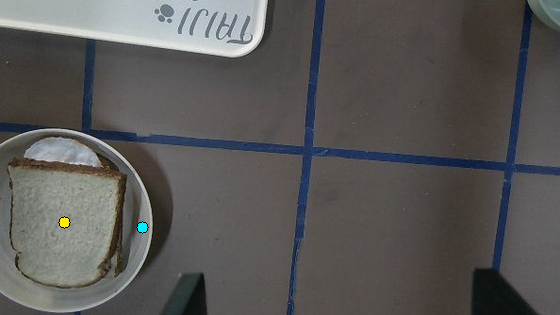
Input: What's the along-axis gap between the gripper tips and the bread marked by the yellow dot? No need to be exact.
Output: Approx. 292 millimeters.
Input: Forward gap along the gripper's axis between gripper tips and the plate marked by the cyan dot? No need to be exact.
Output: Close to 324 millimeters.
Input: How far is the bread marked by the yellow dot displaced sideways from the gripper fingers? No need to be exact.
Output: Probably 264 millimeters left.
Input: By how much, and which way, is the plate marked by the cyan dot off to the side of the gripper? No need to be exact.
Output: 194 millimeters left.
